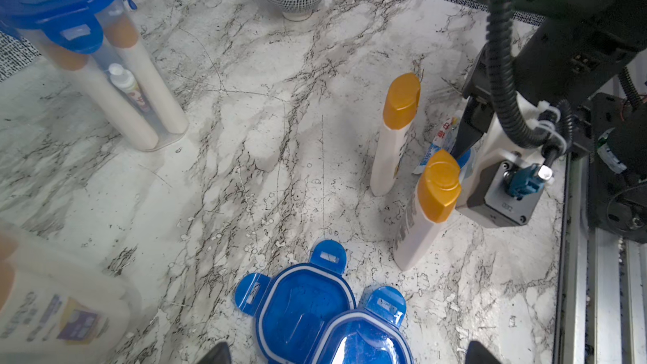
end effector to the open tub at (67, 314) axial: 6.1 centimeters
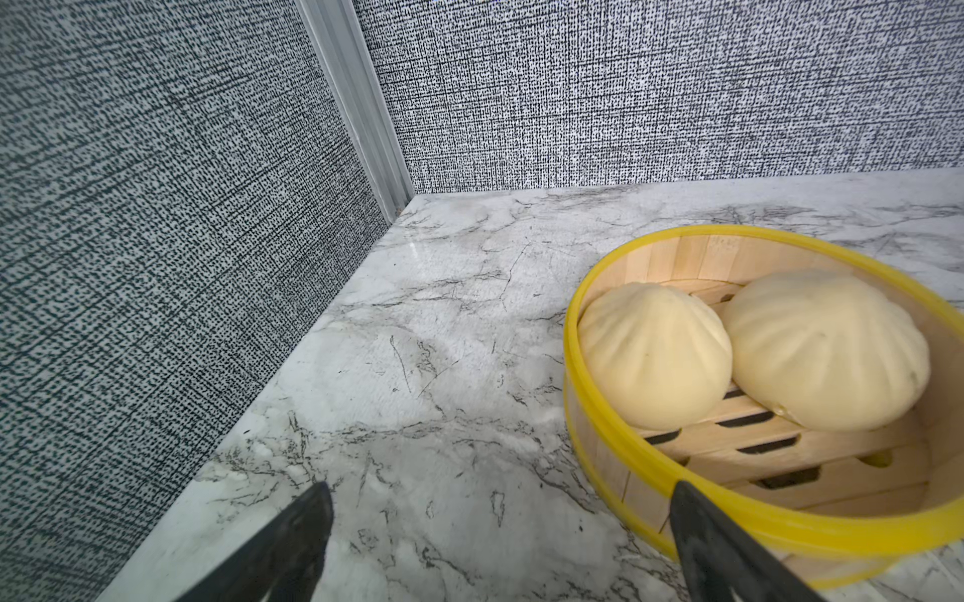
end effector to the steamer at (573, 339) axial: 6.8 centimeters
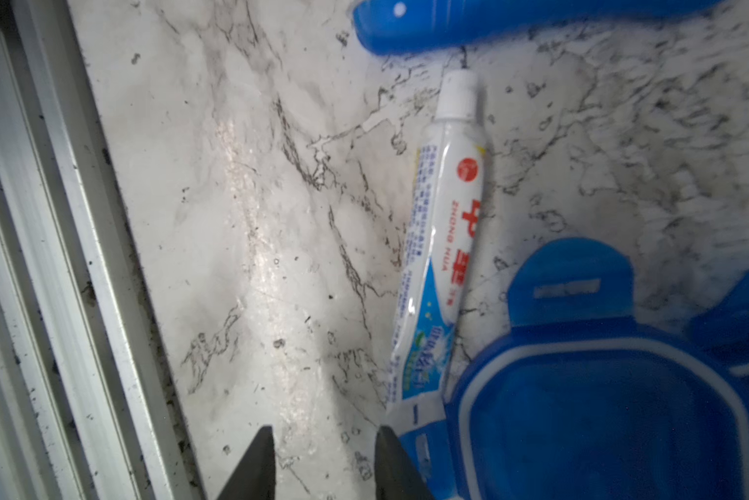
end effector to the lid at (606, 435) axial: 1.2 centimeters
